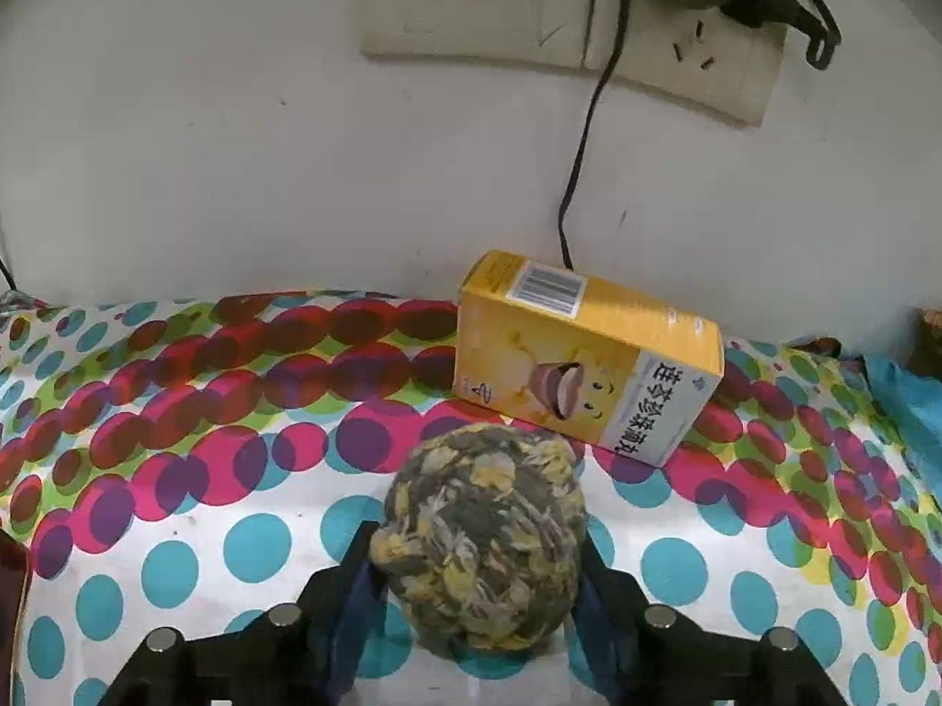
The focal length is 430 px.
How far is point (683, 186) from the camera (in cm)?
16.1
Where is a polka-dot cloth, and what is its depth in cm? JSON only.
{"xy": [182, 458], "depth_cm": 13.9}
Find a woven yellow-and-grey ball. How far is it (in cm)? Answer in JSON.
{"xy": [477, 544], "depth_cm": 8.2}
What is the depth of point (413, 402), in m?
0.165
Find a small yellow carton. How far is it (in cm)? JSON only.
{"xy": [579, 356], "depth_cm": 13.1}
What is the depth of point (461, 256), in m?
0.197
